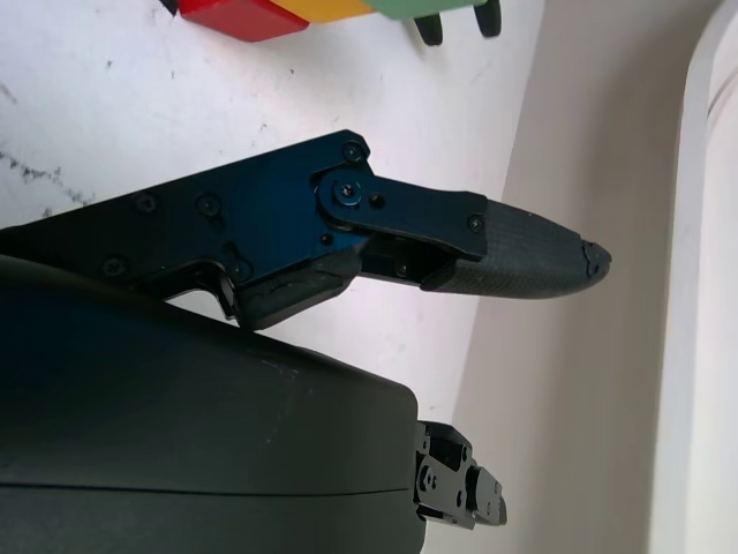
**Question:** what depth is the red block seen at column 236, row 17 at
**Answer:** About 23.7 cm

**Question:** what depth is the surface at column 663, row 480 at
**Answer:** About 57.1 cm

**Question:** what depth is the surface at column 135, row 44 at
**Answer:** About 21.2 cm

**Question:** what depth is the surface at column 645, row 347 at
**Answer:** About 86.0 cm

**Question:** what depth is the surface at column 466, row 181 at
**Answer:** About 62.5 cm

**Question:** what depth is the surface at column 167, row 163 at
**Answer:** About 23.4 cm

